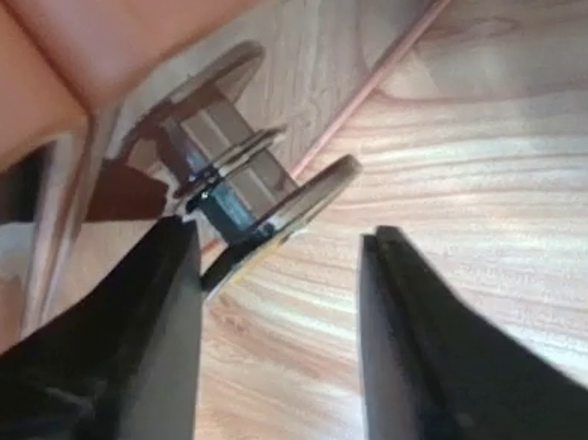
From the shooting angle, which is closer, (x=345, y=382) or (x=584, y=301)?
(x=584, y=301)

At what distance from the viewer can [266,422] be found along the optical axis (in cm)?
37.0

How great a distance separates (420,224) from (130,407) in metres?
0.127

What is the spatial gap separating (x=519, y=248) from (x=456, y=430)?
10.9cm

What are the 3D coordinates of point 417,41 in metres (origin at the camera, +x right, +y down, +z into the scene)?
(0.021, -0.030, 0.160)

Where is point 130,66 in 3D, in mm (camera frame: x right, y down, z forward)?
(-11, -11, 66)

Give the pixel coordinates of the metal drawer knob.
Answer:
[257, 183]

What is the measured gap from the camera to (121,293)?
109 millimetres

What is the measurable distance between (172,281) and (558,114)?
67mm

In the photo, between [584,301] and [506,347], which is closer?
[506,347]

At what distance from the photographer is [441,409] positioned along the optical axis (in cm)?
7.8

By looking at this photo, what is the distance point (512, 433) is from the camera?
0.236 feet

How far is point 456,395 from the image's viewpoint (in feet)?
0.268

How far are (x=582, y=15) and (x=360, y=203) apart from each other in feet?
0.292

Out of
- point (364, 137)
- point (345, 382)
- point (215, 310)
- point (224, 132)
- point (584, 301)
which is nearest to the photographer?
point (224, 132)

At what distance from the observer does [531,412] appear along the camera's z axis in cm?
7.8

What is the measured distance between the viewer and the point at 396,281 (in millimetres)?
113

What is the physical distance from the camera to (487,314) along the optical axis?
0.198m
